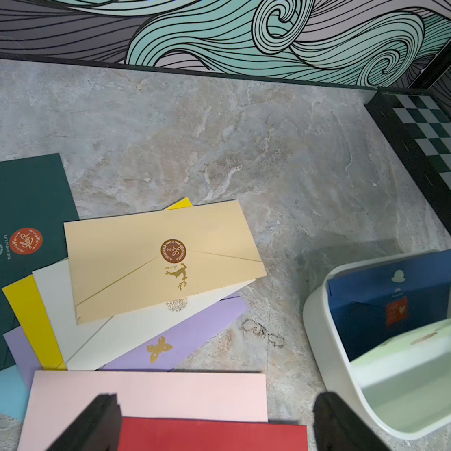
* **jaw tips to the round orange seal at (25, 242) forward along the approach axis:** 0.199m
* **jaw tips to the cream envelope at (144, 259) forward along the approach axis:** 0.215m
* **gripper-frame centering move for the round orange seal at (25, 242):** left 0.203m / down 0.038m
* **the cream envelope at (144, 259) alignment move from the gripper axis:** left 0.083m / down 0.066m
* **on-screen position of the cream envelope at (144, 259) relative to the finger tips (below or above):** above
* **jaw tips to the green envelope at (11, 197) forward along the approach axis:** 0.235m
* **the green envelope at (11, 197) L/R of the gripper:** left
